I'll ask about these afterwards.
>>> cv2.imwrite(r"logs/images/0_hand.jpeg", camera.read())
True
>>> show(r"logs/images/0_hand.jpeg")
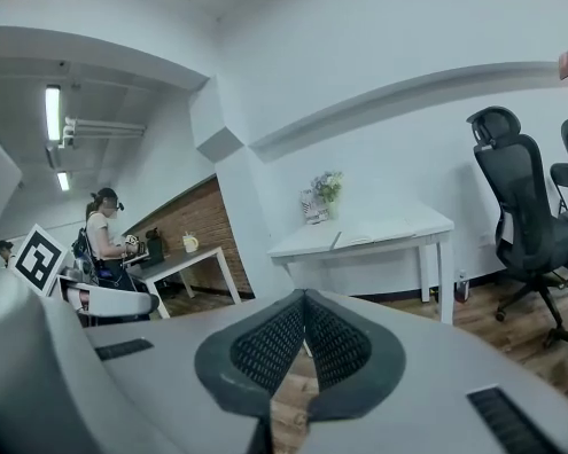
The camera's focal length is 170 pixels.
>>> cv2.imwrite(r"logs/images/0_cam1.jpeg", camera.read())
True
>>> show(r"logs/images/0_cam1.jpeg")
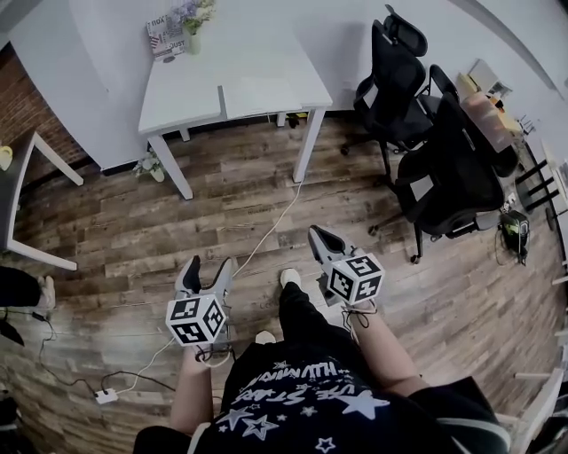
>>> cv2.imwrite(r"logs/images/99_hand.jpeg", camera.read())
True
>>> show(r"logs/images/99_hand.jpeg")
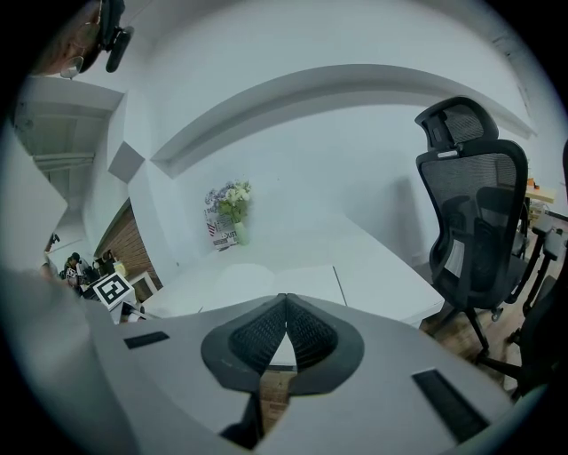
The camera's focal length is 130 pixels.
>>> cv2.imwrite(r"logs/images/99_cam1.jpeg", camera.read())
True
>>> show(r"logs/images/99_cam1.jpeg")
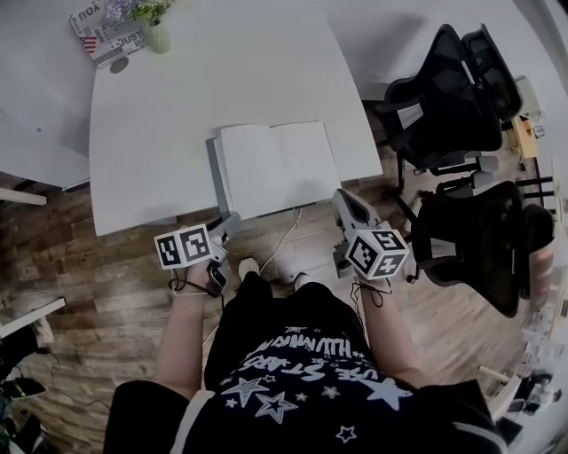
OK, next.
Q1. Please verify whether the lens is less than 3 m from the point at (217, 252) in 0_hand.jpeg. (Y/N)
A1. Y

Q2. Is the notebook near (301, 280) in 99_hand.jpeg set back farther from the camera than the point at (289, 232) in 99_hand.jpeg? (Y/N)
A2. N

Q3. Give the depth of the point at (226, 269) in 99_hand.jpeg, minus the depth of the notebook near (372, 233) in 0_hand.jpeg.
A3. -0.151 m

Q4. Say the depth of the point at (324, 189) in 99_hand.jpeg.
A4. 0.652 m

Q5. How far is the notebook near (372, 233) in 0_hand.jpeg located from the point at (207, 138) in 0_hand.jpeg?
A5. 1.333 m

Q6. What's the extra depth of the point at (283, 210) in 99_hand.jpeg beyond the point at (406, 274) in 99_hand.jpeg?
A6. 0.513 m

